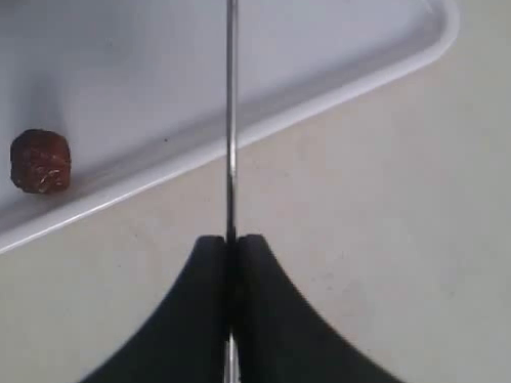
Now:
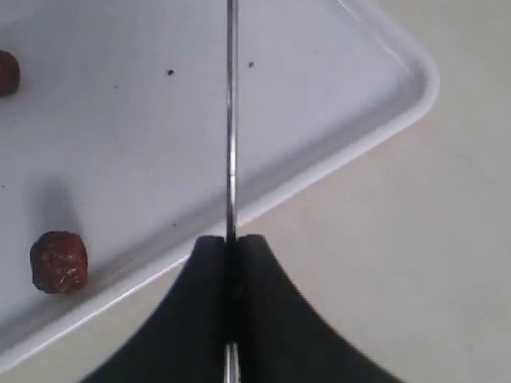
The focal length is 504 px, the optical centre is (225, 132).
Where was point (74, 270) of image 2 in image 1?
[56, 172]
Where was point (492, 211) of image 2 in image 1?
[494, 162]
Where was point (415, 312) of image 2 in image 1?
[403, 253]
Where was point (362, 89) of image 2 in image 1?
[378, 23]
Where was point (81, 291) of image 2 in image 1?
[62, 193]
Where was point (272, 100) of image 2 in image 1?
[283, 23]
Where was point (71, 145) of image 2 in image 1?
[61, 43]
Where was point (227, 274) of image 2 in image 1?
on the gripper
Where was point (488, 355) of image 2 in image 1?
[471, 302]
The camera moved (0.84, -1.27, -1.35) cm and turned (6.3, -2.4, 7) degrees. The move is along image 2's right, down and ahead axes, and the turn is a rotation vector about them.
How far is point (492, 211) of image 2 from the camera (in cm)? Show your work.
Match in image 1: (494, 162)
Lens distortion: small
With the camera's turn undone = (494, 162) rotated by (-6.3, 2.4, -7) degrees = (530, 184)
Disparity in x = 530 - 492 = 38 px
Pixels from centre = 530 - 225 = 305 px
Depth = (focal length * move right - pixels from centre * move ahead) / disparity = (504 * 0.84 - 305 * (-1.35)) / 38 = (423.36 - (-411.75)) / 38 = 835.11 / 38 = 22.0 cm
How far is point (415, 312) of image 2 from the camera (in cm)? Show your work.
Match in image 1: (403, 253)
Lens distortion: small
With the camera's turn undone = (403, 253) rotated by (-6.3, 2.4, -7) degrees = (451, 290)
Disparity in x = 451 - 415 = 36 px
Pixels from centre = 451 - 225 = 226 px
Depth = (focal length * move right - pixels from centre * move ahead) / disparity = (504 * 0.84 - 226 * (-1.35)) / 36 = (423.36 - (-305.1)) / 36 = 728.46 / 36 = 20.2 cm
